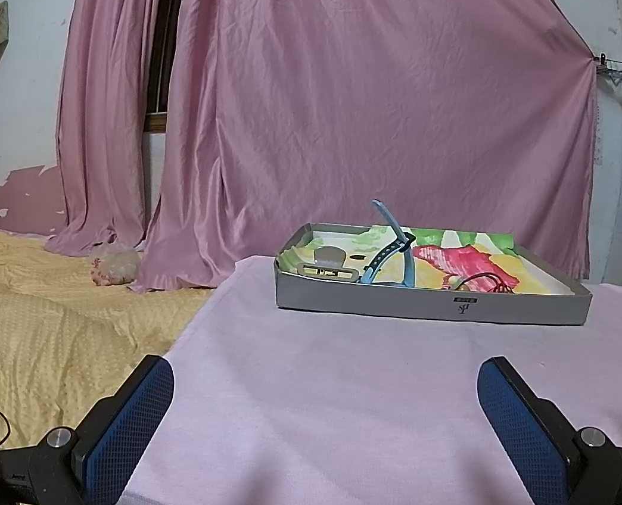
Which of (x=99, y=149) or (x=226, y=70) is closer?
(x=226, y=70)

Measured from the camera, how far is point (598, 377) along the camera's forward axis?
22.8 centimetres

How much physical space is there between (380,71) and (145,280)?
3.303ft

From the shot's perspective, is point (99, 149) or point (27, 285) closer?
point (27, 285)

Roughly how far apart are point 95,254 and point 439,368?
4.794ft

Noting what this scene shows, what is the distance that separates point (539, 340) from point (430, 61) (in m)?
1.070

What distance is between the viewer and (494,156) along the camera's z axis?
110.3 centimetres

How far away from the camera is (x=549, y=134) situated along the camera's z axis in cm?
105.1

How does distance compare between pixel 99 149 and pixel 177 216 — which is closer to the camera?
pixel 177 216

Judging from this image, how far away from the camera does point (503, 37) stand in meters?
0.990

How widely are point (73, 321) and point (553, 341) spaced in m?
0.951

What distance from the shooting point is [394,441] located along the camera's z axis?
0.184m

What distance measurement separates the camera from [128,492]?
0.134 meters

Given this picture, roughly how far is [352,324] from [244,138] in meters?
0.925

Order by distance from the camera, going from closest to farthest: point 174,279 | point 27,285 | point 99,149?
point 174,279
point 27,285
point 99,149

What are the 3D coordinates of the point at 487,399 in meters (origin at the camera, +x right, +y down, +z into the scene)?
(0.054, 0.046, 0.098)

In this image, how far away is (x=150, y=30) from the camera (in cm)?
118.4

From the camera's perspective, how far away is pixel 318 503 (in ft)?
0.468

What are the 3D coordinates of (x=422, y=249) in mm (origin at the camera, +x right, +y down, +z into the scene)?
(167, -4, 536)

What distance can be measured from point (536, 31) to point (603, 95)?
0.438 meters

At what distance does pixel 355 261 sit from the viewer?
0.494 meters

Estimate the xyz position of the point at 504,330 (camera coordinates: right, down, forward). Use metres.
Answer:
(0.188, 0.076, 0.315)

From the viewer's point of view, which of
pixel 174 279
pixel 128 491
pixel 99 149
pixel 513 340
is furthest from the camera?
pixel 99 149
